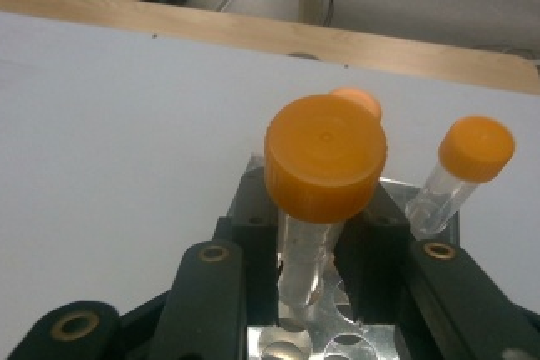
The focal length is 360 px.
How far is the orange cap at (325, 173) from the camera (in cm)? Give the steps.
True size ≈ 2.4 cm
Edge pixels: (325, 96), (325, 221)
Apparent size = 221 - 96 = 125 px
Depth = focal length * true size / apparent size = 360 * 2.4 / 125 = 6.9 cm
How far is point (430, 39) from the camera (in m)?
1.644
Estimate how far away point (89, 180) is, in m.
0.265
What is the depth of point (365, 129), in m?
0.067
